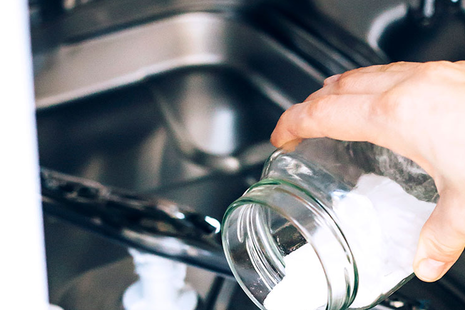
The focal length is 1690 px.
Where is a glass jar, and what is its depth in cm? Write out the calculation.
Pixel: (326, 230)
Edge pixels: (236, 277), (427, 176)
Apparent size = √((427 − 236)² + (277 − 176)²) = 216 px
True size ≈ 10.5 cm
Depth = focal length × true size / apparent size = 1690 × 10.5 / 216 = 82.2 cm
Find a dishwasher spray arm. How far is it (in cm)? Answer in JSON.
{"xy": [175, 235], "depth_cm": 97.4}
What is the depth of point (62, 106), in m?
1.281
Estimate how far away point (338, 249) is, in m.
0.798
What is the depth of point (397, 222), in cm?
82.1
